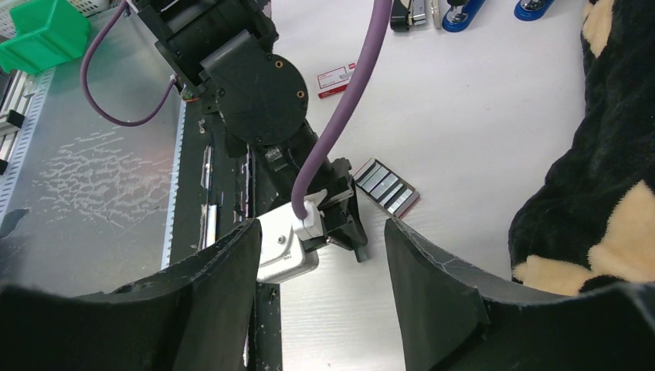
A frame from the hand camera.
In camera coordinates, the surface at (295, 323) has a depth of 37.1 cm.
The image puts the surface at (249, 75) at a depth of 20.2 cm.
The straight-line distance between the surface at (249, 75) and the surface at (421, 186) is 25.7 cm.
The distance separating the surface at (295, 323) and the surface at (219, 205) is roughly 19.0 cm.
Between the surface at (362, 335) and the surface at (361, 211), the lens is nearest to the surface at (362, 335).
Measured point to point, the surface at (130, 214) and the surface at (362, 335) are 37.7 cm apart.
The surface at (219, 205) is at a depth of 45.8 cm.
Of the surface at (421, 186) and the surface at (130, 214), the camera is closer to the surface at (421, 186).
